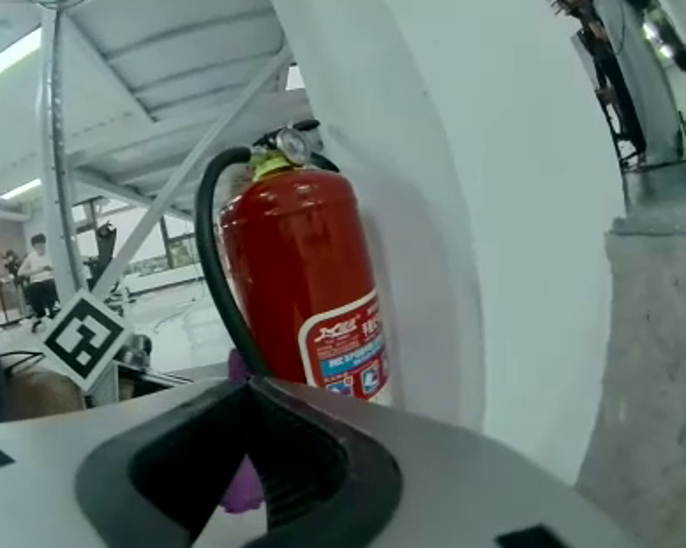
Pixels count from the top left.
Prompt: Estimate the distance from the camera to the fire extinguisher at (300,266). [centimetres]
Response: 18.8

Prompt: Estimate the distance from the camera to the spot at pixel (249,64). [centimetres]
Response: 73.3

Prompt: Estimate the distance from the camera to the spot at pixel (477,291). [centimetres]
Response: 16.6

Prompt: Estimate the distance from the camera to the spot at pixel (362,9). [centimetres]
Response: 15.0

Prompt: Estimate the distance from the camera to the spot at pixel (364,247). [centimetres]
Response: 22.2

Prompt: Estimate the distance from the camera to the spot at pixel (52,59). [centimetres]
Response: 19.5

Prompt: Depth to the spot at pixel (401,90), please. [centimetres]
Response: 16.3

